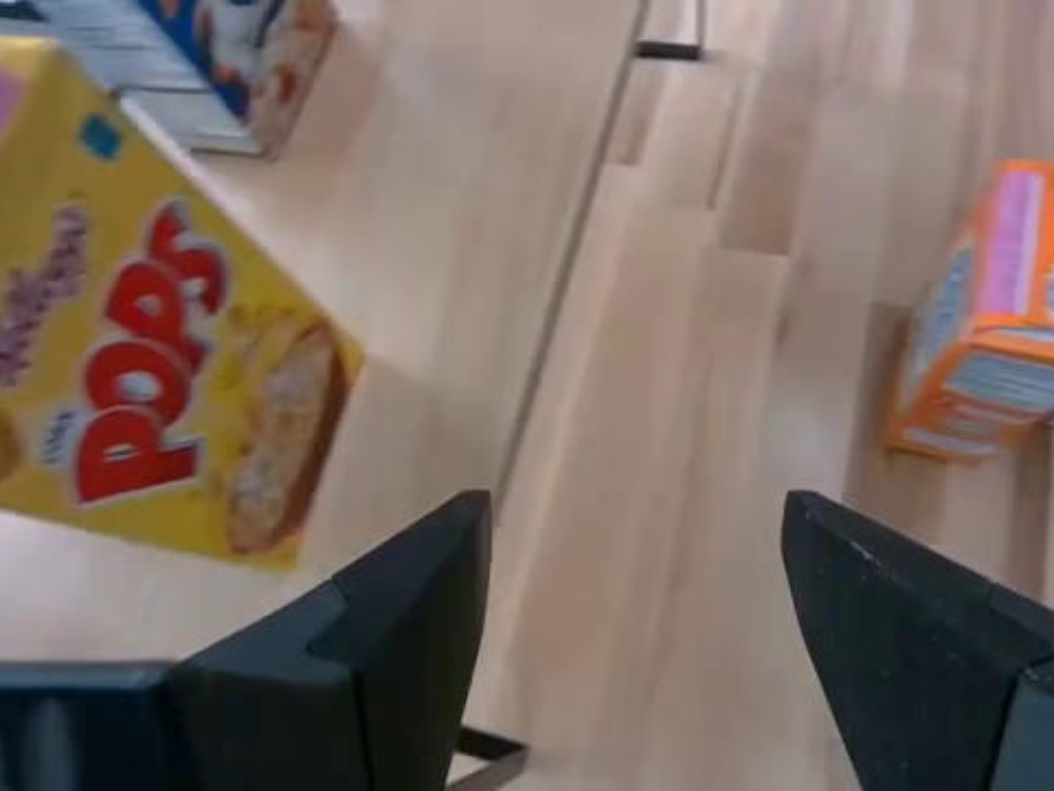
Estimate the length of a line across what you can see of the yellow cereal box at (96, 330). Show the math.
True size ≈ 7.3 cm
Edge pixels: (57, 519), (138, 130)
Apparent size = √((138 − 57)² + (519 − 130)²) = 397 px
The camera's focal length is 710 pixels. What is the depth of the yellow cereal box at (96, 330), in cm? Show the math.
Distance from the camera = focal length × true size / apparent size = 710 × 7.3 / 397 = 13.1 cm
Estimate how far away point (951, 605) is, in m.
0.069
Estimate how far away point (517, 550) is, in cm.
34.4
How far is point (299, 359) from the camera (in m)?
0.190
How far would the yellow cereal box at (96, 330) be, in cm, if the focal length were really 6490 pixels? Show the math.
Distance from the camera = focal length × true size / apparent size = 6490 × 7.3 / 397 = 119.3 cm
